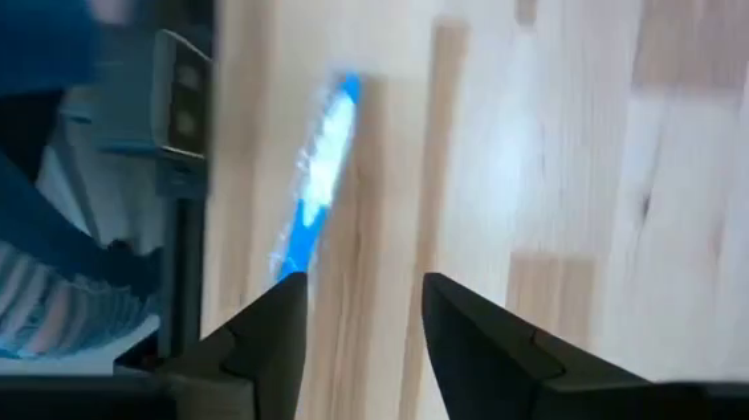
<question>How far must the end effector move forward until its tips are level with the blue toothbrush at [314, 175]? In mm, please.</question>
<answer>I'd say 90mm.</answer>
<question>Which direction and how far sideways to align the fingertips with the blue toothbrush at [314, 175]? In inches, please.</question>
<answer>It's 0.6in left.</answer>
